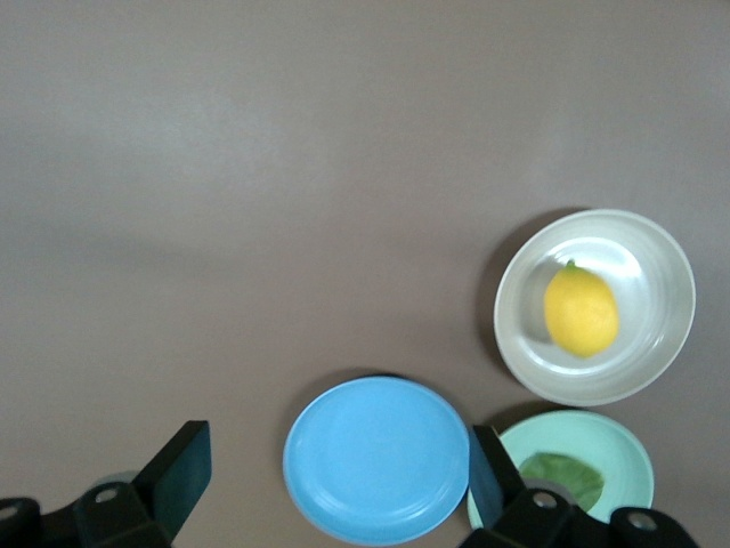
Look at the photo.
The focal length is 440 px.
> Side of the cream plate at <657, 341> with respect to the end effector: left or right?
right
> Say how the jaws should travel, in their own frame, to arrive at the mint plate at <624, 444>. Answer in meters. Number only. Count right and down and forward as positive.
(0.282, 0.140, 0.292)
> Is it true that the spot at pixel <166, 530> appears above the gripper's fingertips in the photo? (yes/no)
no
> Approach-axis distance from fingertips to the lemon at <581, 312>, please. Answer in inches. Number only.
9.2
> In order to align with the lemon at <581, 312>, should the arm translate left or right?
right
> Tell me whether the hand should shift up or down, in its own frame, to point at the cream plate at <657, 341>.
down
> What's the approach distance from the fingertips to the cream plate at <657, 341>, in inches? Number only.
11.1
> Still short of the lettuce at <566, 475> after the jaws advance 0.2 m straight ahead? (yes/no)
yes
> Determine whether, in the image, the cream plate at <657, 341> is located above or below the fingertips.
above
